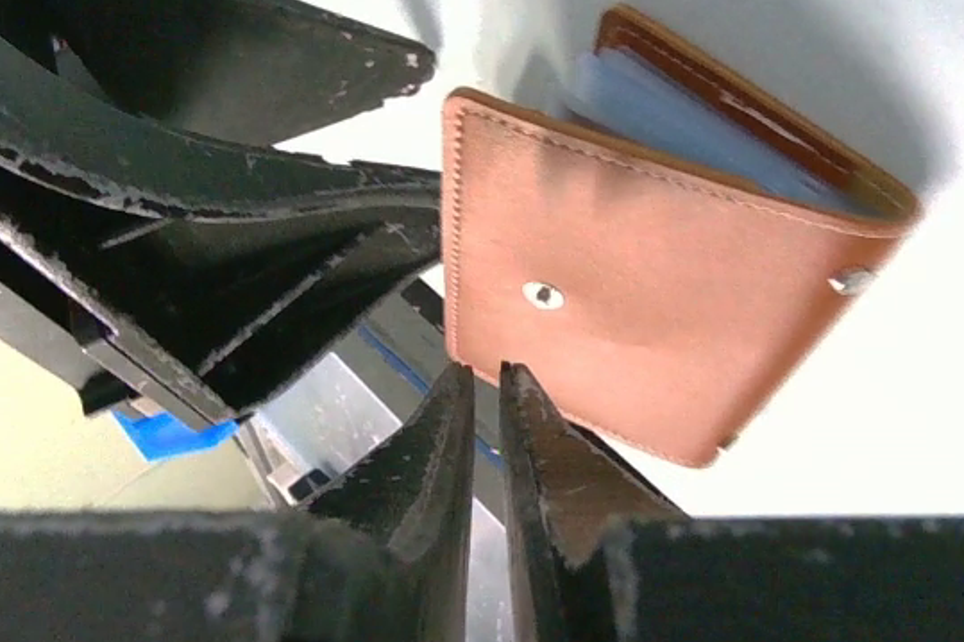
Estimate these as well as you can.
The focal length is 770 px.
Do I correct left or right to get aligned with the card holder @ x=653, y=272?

right

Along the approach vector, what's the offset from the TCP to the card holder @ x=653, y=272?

about 2 centimeters

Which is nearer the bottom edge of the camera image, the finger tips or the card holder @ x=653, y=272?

the finger tips

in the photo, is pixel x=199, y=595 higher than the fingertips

no

